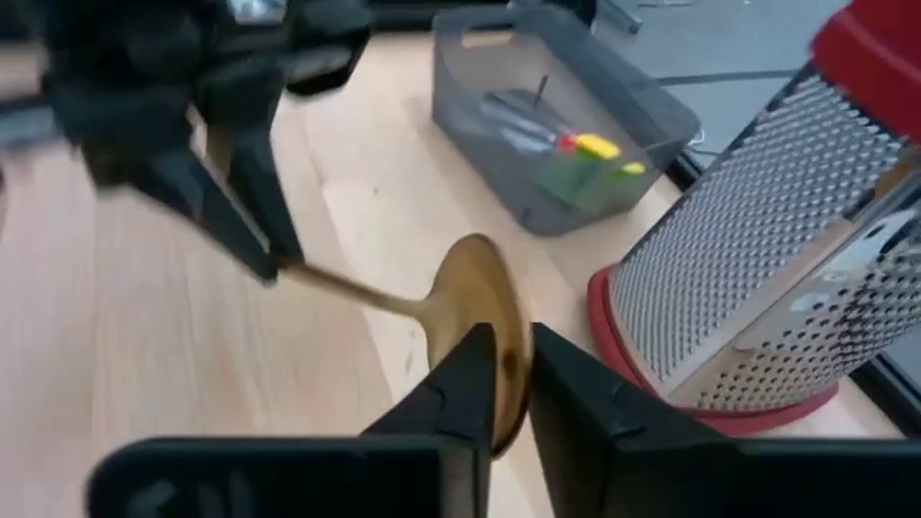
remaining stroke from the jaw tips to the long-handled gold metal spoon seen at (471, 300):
0.8 inches
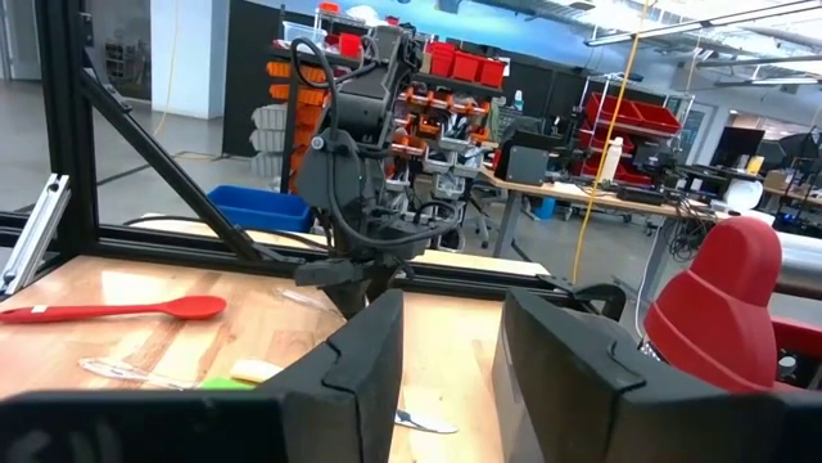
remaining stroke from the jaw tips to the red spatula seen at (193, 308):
12.0 inches
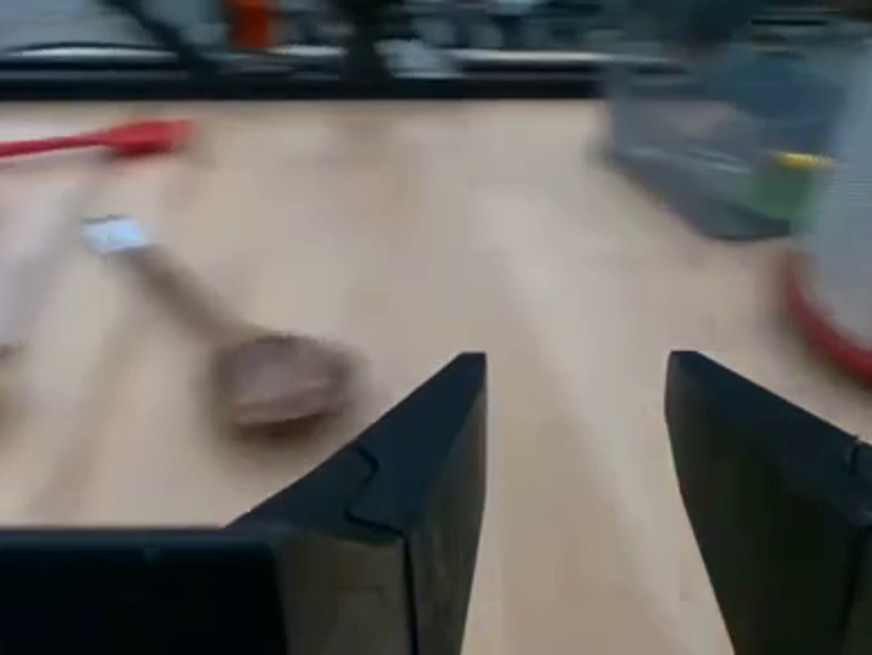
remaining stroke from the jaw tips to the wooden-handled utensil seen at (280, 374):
6.4 inches
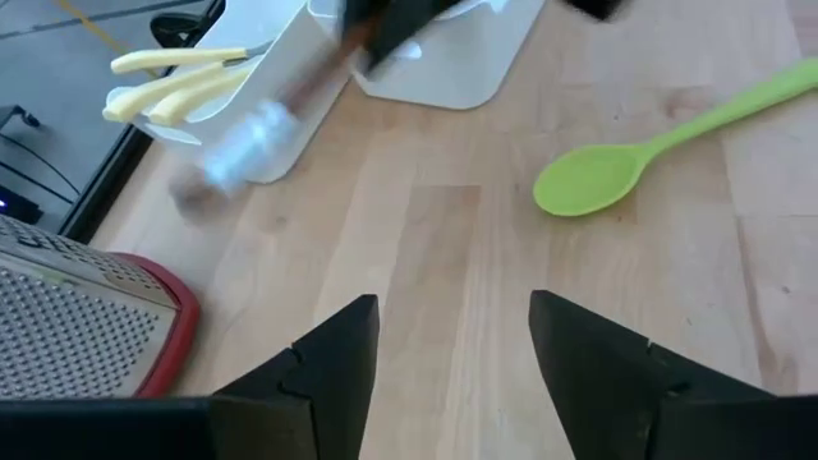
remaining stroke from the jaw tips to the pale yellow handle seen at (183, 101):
7.5 inches
